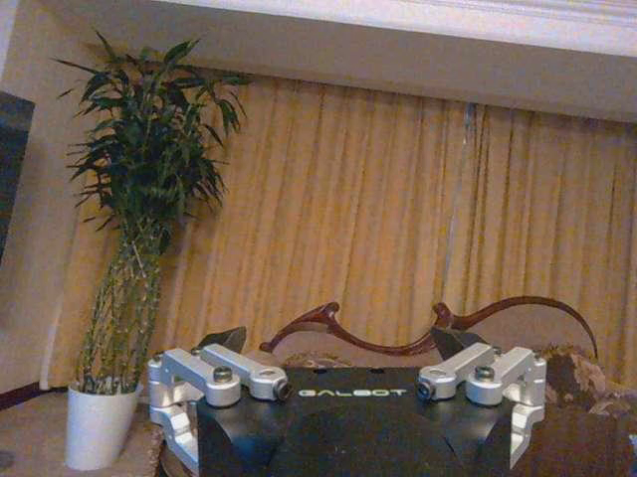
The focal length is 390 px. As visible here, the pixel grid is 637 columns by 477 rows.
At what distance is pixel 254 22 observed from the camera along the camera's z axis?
2011 millimetres

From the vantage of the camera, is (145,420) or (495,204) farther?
(495,204)

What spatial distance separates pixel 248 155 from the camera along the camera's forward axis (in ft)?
8.75

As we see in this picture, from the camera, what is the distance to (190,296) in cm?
256.9

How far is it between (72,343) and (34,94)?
5.022ft

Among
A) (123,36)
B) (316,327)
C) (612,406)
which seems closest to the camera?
(612,406)

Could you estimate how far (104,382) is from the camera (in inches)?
75.15

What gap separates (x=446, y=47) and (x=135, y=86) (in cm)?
160.5

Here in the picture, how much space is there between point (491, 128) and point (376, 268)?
124.4 centimetres

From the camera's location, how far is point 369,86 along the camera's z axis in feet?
8.43

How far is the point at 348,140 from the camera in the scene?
8.717 ft

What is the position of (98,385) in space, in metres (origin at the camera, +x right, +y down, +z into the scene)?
(-1.077, 0.690, 1.881)

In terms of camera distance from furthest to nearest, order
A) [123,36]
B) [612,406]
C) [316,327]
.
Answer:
[123,36]
[316,327]
[612,406]

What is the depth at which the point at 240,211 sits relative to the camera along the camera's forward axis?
2.63 m

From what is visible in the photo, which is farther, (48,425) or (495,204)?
(495,204)

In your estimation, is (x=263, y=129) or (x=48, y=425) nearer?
(x=48, y=425)

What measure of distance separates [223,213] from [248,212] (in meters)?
0.17

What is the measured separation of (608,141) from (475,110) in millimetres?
921

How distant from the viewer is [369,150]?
264.5 cm

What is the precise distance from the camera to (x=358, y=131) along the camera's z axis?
2.66 m

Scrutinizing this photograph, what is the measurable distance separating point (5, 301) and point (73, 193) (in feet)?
2.54

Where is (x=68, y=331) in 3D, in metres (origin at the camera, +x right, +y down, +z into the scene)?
(-1.650, 0.580, 2.540)

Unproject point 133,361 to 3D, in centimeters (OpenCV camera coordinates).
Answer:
(-96.7, 61.5, 201.7)
